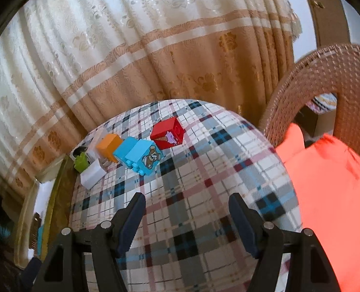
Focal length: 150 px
viewer distance to point (105, 173) - 24.0 cm.
point (238, 76) depth value - 54.0 cm.
closer to camera (point (240, 199) vs point (210, 166)) - Point (240, 199).
closer to camera (point (231, 75) vs point (120, 86)) - Point (120, 86).
point (153, 279) z-depth - 9.4 cm.
Euclidean distance point (153, 279) to point (240, 199) - 10.9 cm.
